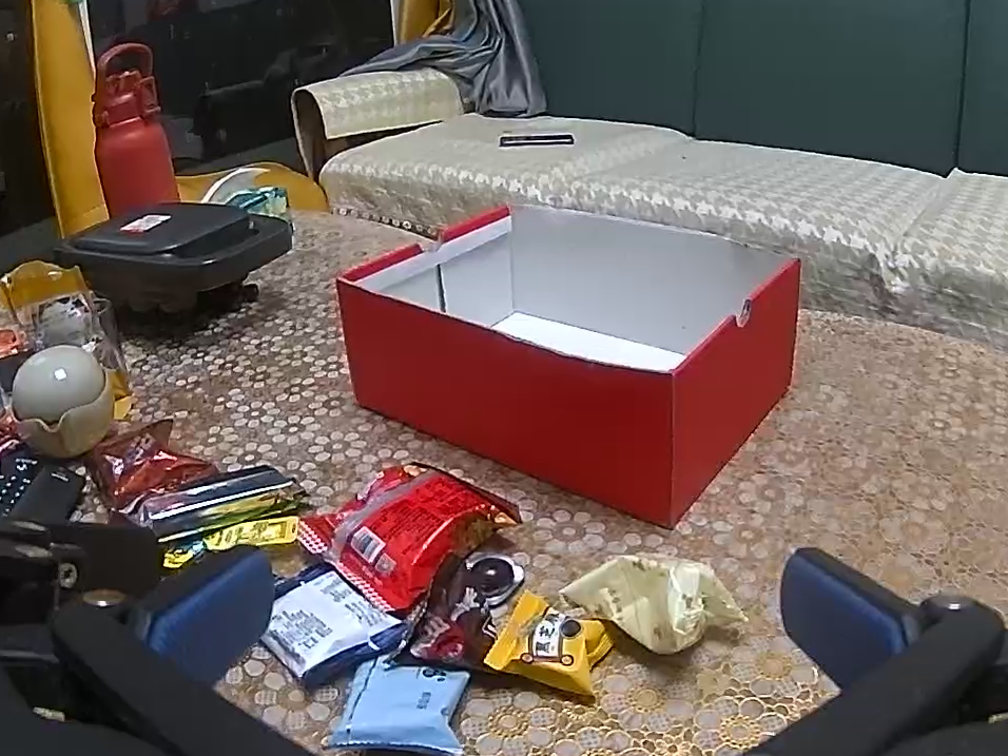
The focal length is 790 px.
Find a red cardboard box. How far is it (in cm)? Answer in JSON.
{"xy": [473, 349], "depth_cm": 48.8}
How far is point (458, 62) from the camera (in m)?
1.99
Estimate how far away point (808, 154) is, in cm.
157.2
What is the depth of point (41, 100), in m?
1.22
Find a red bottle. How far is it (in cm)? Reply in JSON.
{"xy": [134, 158], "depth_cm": 87.1}
